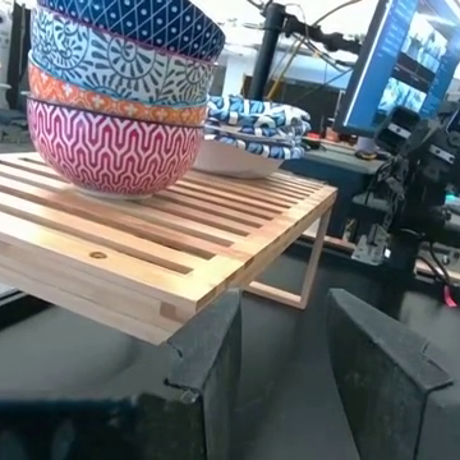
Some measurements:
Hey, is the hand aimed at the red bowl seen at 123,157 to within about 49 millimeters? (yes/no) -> No
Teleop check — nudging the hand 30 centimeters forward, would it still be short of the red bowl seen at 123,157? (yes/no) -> No
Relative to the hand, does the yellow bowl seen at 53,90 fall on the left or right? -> Pretty sure it's left.
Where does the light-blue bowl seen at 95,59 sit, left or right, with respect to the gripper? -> For the light-blue bowl seen at 95,59, it's left.
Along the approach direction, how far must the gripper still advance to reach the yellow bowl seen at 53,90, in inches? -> Close to 6.5 inches.
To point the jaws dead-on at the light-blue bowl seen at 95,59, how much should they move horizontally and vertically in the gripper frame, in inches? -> The gripper should go 3.8 inches left and 2.7 inches up.
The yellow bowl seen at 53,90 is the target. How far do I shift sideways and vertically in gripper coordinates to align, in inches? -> To center the yellow bowl seen at 53,90 on the tool axis, the gripper moves 5.0 inches left and 2.1 inches up.
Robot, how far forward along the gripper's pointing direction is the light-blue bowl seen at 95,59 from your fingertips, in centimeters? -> Estimated 15.5 centimeters.
